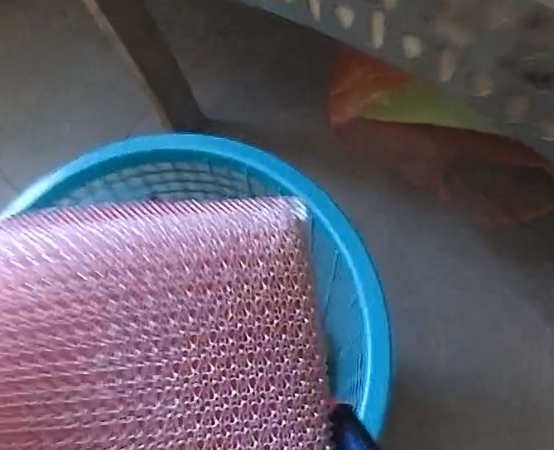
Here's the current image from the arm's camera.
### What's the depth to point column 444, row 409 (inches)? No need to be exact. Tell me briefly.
About 16 inches from the camera.

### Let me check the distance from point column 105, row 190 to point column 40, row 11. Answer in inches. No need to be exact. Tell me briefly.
23 inches or so.

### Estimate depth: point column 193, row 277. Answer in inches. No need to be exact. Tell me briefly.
Approximately 4 inches.

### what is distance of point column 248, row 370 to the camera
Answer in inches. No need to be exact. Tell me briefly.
It's about 4 inches away.

